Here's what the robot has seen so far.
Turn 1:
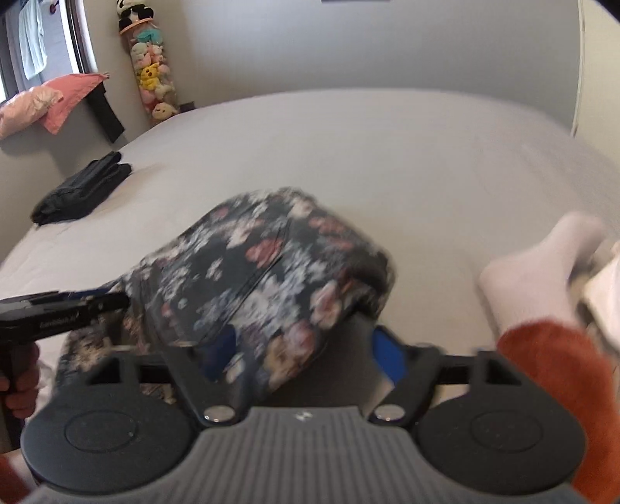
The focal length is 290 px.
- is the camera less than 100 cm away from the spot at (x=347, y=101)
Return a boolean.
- True
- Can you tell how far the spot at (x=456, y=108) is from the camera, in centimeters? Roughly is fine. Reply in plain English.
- The depth of the spot at (x=456, y=108) is 75 cm.
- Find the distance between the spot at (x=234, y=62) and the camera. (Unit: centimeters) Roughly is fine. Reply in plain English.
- Along the camera's viewing axis, the spot at (x=234, y=62) is 168 cm out.
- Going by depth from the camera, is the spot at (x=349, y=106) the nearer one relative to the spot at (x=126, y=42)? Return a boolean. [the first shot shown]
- True
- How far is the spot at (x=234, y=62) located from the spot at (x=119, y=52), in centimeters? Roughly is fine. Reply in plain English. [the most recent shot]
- The actual distance between the spot at (x=234, y=62) and the spot at (x=119, y=52) is close to 94 cm.
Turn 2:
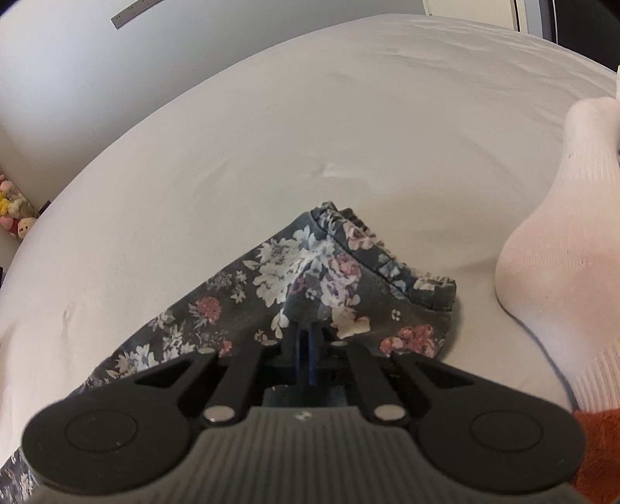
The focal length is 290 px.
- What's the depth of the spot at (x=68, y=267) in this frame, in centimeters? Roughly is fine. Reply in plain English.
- From where the picture was taken, the spot at (x=68, y=267) is about 34 cm away.
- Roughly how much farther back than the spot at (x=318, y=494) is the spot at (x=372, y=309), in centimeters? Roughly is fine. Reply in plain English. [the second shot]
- Measured from the camera, the spot at (x=372, y=309) sits behind the spot at (x=318, y=494) by 11 cm.
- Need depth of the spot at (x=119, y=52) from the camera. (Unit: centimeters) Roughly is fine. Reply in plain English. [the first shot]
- The distance between the lens and the spot at (x=119, y=52) is 142 cm.
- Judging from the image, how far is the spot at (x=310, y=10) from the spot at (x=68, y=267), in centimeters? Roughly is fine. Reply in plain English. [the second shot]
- Measured in 3D, the distance from the spot at (x=310, y=10) to the spot at (x=68, y=267) is 166 cm.
